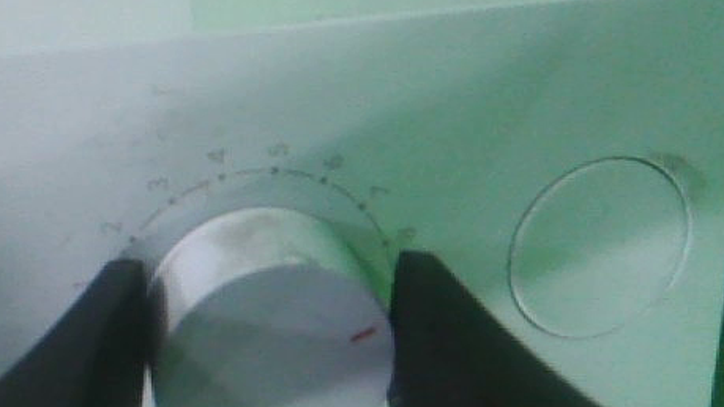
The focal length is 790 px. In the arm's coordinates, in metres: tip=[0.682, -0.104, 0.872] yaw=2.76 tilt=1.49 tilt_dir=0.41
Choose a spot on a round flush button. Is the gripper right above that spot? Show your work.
Round flush button: at (600, 248)
Going straight down, the gripper lands at: (261, 322)
Error right in the image ≈ -0.007 m (measured parallel to the ground, though from here the point appears right of the landing spot)
Error up in the image ≈ -0.008 m (measured parallel to the ground, though from here the point appears above the landing spot)
Image right, in the arm's axes = (cos(yaw), sin(yaw)) = (cos(2.76), sin(2.76)) = (-0.928, 0.372)
Image up, in the arm's axes = (-sin(yaw), cos(yaw)) = (-0.372, -0.928)
Move = error right * image right + error up * image up = -0.007 * (-0.928, 0.372) + (-0.008) * (-0.372, -0.928) = (0.009, 0.005) m
Goal = tip + move = (0.682, -0.104) + (0.009, 0.005) = (0.691, -0.099) m
Distance to move = sqrt(0.009^2 + 0.005^2) = 0.010 m
Lined up (within 0.02 m)? 0.010 < 0.02, so yes
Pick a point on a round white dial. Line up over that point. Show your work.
Round white dial: at (261, 352)
Going straight down, the gripper lands at: (261, 322)
Error right in the image ≈ 0.005 m
Error up in the image ≈ 0.009 m (measured parallel to the ground, though from here the point appears below the landing spot)
Image right, in the arm's axes = (cos(yaw), sin(yaw)) = (cos(2.76), sin(2.76)) = (-0.928, 0.372)
Image up, in the arm's axes = (-sin(yaw), cos(yaw)) = (-0.372, -0.928)
Move = error right * image right + error up * image up = 0.005 * (-0.928, 0.372) + 0.009 * (-0.372, -0.928) = (-0.008, -0.006) m
Goal = tip + move = (0.682, -0.104) + (-0.008, -0.006) = (0.674, -0.110) m
Distance to move = sqrt((-0.008)^2 + (-0.006)^2) = 0.010 m
Already lined up (within 0.02 m)? 0.010 < 0.02, so yes
